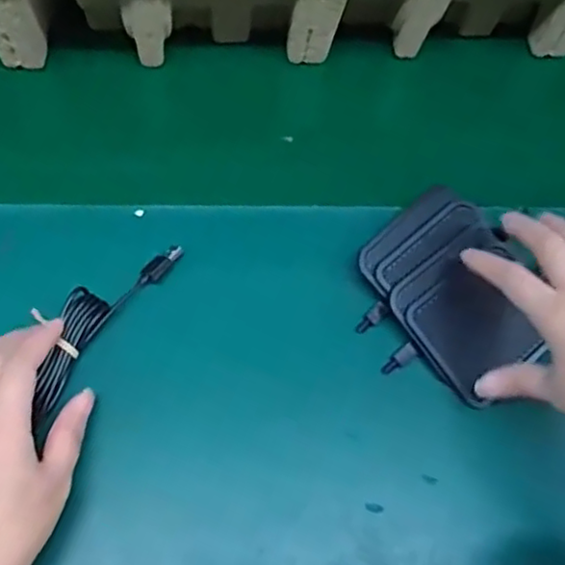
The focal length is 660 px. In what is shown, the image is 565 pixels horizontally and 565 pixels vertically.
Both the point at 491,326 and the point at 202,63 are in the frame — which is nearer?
the point at 491,326

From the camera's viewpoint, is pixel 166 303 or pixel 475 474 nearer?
pixel 475 474

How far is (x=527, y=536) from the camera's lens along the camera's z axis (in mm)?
435

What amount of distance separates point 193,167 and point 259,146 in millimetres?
66

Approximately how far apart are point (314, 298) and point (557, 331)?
18.2cm

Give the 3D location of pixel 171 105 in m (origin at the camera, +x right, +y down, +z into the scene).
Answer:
(-0.097, -0.156, 0.564)

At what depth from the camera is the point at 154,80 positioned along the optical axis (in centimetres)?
54.5

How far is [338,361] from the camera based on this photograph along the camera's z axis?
48.5 centimetres

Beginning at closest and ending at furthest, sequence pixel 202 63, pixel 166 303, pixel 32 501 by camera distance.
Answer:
1. pixel 32 501
2. pixel 166 303
3. pixel 202 63

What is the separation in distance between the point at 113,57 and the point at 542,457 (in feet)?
1.451

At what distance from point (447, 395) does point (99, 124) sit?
14.06 inches

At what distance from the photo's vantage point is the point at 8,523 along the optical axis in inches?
13.04

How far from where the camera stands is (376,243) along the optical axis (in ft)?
1.513

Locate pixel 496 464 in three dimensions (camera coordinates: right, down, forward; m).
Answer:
(0.137, 0.116, 0.436)

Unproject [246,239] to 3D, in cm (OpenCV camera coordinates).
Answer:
(-2.7, -3.3, 49.3)

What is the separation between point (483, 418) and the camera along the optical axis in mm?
437

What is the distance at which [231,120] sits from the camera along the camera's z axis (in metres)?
0.593

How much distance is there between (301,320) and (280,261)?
0.047 m

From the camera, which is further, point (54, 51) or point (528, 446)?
point (54, 51)

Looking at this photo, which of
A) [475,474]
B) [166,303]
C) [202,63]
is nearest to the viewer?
[475,474]

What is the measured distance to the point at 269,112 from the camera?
0.598m

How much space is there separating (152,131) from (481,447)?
368 mm

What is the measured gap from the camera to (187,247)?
1.595 feet
